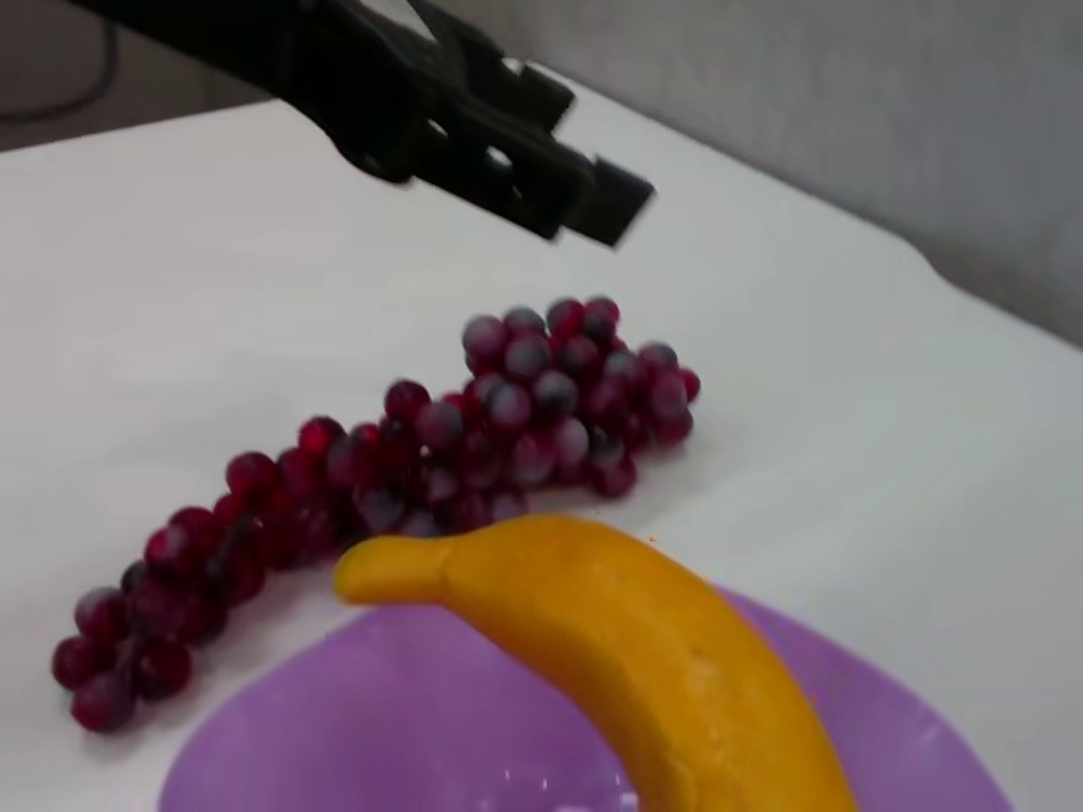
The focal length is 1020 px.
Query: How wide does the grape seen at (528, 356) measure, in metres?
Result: About 0.020 metres.
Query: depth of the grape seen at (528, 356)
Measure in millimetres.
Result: I'd say 413 millimetres.
